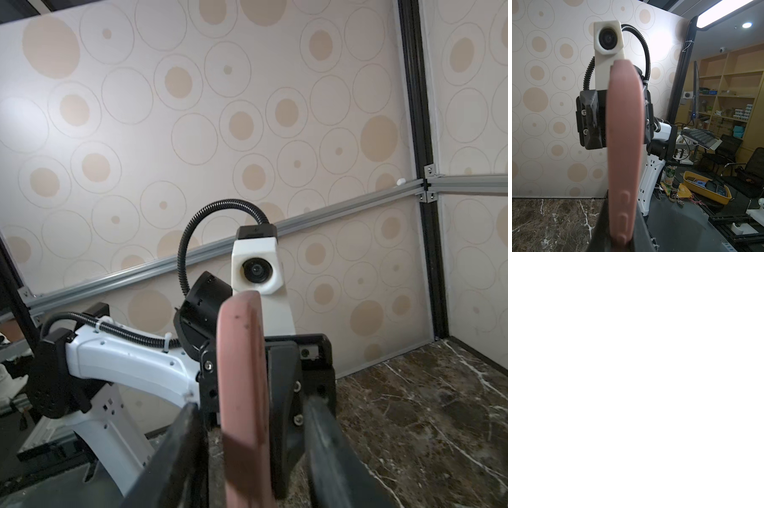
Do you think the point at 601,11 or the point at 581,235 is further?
the point at 601,11

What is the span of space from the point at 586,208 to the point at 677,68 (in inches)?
31.72

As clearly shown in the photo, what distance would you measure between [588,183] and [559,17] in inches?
30.09

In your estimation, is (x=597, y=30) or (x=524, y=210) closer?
(x=597, y=30)

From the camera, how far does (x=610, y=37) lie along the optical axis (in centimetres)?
16.2

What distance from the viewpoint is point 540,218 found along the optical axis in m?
0.519

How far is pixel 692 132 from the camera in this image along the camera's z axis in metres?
0.838

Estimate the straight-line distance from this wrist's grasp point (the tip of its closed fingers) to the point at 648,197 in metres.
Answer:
0.462

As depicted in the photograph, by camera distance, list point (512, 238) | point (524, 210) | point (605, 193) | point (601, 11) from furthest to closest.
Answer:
point (605, 193) → point (601, 11) → point (524, 210) → point (512, 238)

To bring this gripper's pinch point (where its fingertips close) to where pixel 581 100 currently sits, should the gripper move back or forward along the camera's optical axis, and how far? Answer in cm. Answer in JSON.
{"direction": "forward", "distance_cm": 6.3}

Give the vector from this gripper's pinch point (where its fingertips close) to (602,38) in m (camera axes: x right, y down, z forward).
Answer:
(-0.028, -0.145, 0.066)

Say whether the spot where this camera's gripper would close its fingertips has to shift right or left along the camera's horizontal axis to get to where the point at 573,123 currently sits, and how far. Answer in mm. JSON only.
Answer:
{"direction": "left", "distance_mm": 311}

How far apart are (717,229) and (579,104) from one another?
2.915 feet

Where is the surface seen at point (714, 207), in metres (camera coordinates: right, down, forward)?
(0.566, 0.582, 1.165)

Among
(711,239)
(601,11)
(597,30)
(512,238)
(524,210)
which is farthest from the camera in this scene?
(711,239)

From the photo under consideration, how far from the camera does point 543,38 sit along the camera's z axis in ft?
1.829

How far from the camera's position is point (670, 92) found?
32.34 inches

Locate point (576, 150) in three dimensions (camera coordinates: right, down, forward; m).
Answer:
(-0.321, 0.120, 0.702)

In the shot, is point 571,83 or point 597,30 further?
point 571,83

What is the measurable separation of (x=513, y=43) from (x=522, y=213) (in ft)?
2.168

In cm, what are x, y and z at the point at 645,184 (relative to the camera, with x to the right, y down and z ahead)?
(2.2, 19.5, 50.8)

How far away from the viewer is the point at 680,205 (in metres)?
0.850

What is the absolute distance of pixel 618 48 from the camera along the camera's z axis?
6.55 inches

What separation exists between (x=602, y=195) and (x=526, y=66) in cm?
72.4

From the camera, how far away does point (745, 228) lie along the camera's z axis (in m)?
0.798

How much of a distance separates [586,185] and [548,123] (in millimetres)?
376

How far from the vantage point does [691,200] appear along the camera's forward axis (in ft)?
3.018
